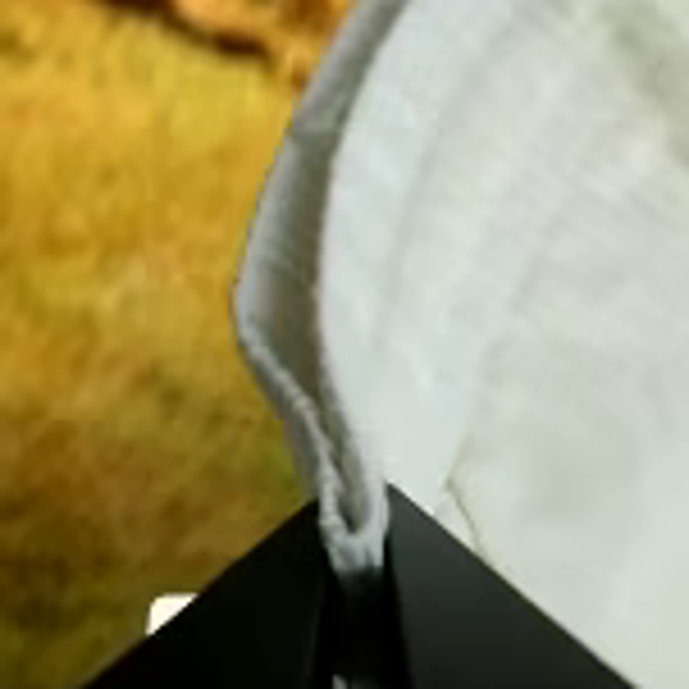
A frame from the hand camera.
[request] Has the spot at (111,25) got more than 400 millimetres of space between it and the camera? True or false?
[reply] False
[request] How far into the scene is the spot at (203,29), counting from the camera? Tell me briefly.
[reply] Somewhere near 220 millimetres.
[request] Compute the depth of the spot at (207,207) in camera coordinates. Tell me briefly.
[reply] About 230 millimetres from the camera.
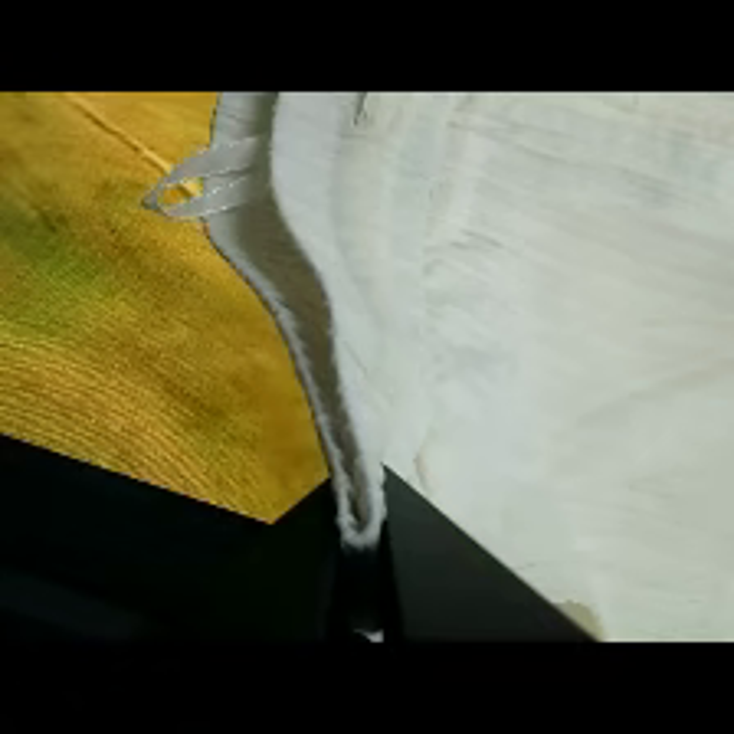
[request] Has the spot at (679,244) got more than 400 millimetres of space between it and the camera? True or false?
[reply] False
[request] How far into the scene is the spot at (656,480), counting from the camera? Tell me briefly.
[reply] Somewhere near 259 millimetres.
[request] Compute the depth of the spot at (552,260) in camera coordinates. Tell me briefly.
[reply] About 243 millimetres from the camera.
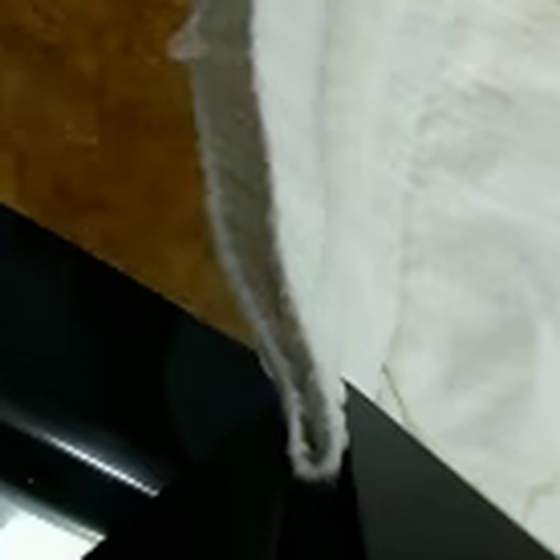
[request] Has the spot at (66,34) got more than 460 millimetres of space between it and the camera? True or false?
[reply] False
[request] How far into the scene is the spot at (144,176), counting from the camera? Tell me briefly.
[reply] Somewhere near 250 millimetres.
[request] Compute the depth of the spot at (2,306) in camera coordinates. Tell me briefly.
[reply] About 256 millimetres from the camera.
